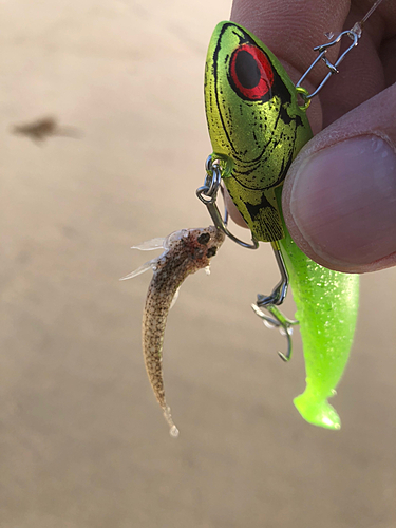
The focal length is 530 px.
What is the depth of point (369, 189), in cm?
6.6
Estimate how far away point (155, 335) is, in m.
0.088
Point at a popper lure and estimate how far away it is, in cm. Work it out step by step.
Pixel: (255, 190)
Endpoints: (229, 22), (334, 428)
Span in the image = sqrt((334 - 229)**2 + (428 - 22)**2) = 419 px
Physical span ~ 5.6 cm
Distance from the camera = focal length * physical span / span in the image = 530 * 5.6 / 419 = 7.1 cm
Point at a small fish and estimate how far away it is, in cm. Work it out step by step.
Pixel: (166, 294)
Endpoints: (170, 433), (185, 230)
Span in the image = sqrt((185 - 170)**2 + (433 - 230)**2) = 204 px
Physical span ~ 3.4 cm
Distance from the camera = focal length * physical span / span in the image = 530 * 3.4 / 204 = 8.8 cm
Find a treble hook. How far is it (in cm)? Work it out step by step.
Pixel: (278, 324)
Endpoints: (266, 305), (290, 358)
Span in the image = sqrt((290 - 266)**2 + (358 - 305)**2) = 58 px
Physical span ~ 1.0 cm
Distance from the camera = focal length * physical span / span in the image = 530 * 1.0 / 58 = 9.1 cm
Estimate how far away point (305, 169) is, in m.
0.069
